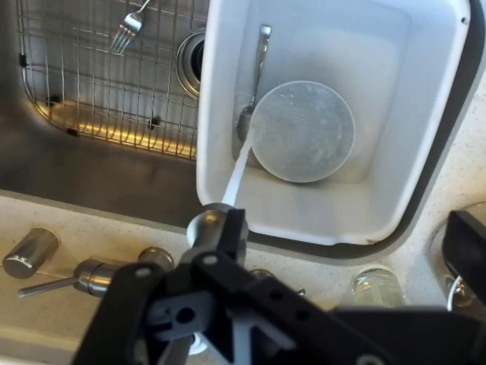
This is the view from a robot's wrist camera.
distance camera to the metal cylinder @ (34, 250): 511 mm
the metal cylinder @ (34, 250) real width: 46 mm
